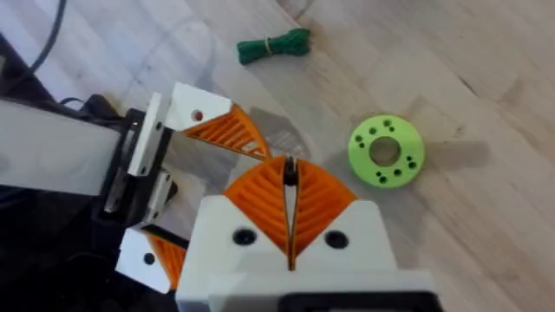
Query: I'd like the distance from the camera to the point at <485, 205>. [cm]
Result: It's 37.2 centimeters away.
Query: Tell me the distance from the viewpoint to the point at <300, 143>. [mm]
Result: Roughly 423 millimeters from the viewpoint.
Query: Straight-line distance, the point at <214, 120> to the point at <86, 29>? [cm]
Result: Approximately 38.0 centimeters.
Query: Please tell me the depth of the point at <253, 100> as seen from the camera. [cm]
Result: It's roughly 43.6 centimeters from the lens.
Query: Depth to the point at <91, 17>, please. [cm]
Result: About 49.5 centimeters from the camera.
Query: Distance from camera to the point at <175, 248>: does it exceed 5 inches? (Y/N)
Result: Y
